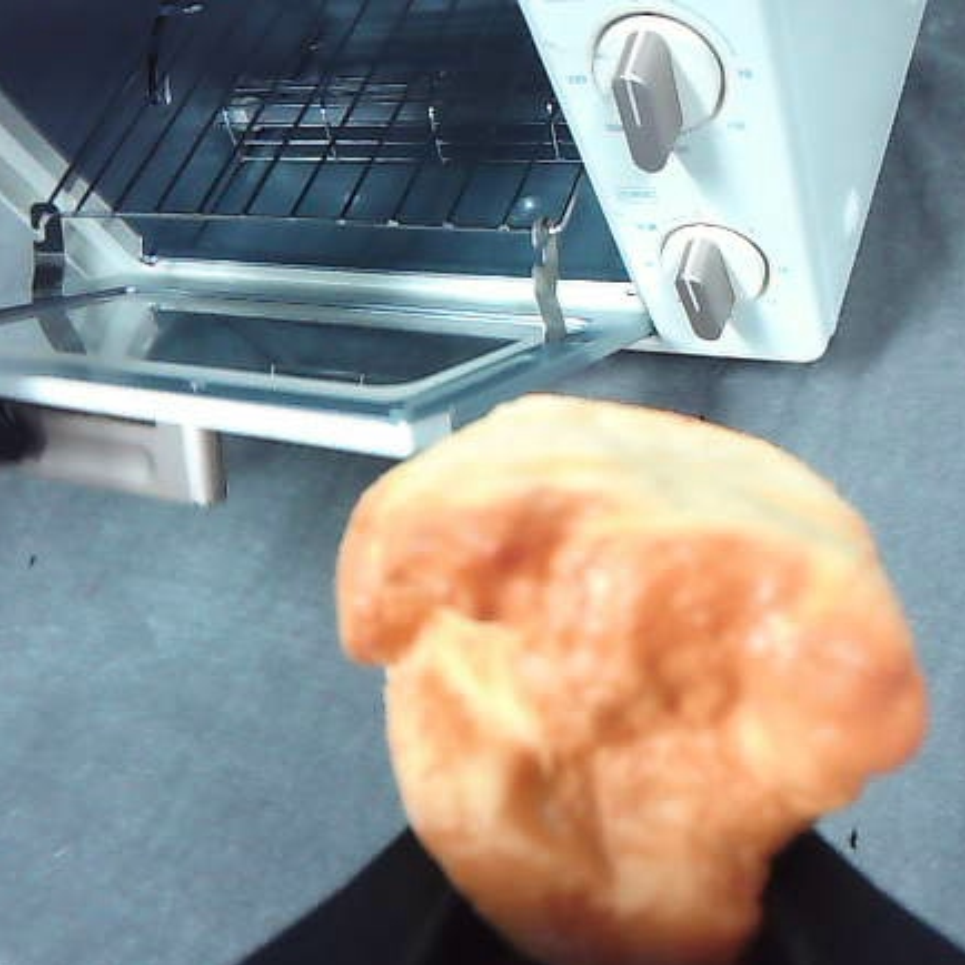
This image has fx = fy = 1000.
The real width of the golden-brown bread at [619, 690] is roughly 4.5 centimeters.
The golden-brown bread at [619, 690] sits 7.5 centimeters from the camera.
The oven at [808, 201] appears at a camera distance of 30.4 centimeters.
